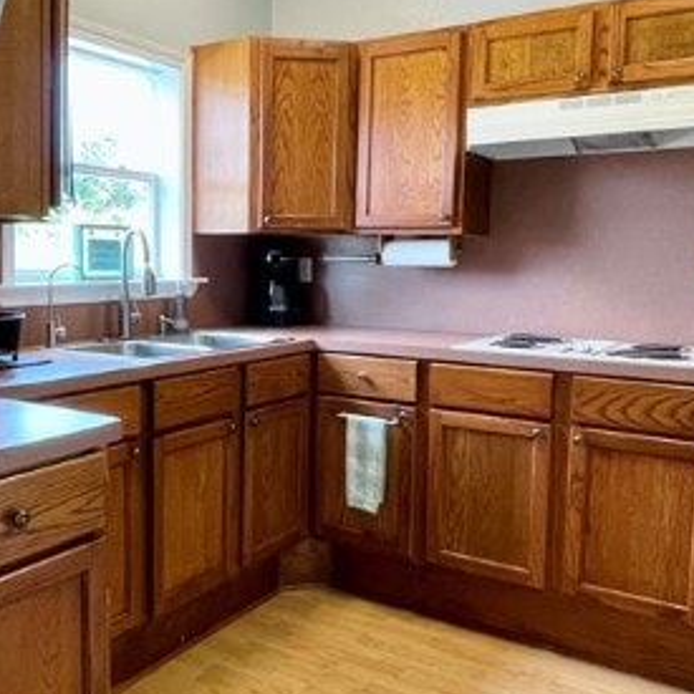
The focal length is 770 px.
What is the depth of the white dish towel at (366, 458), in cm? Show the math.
Edges: (366, 414), (366, 515)
Physical size ≈ 35.7 cm
Apparent size = 515 − 414 = 101 px
Distance from the camera = focal length × physical size ÷ apparent size = 770 × 35.7 ÷ 101 = 272.2 cm
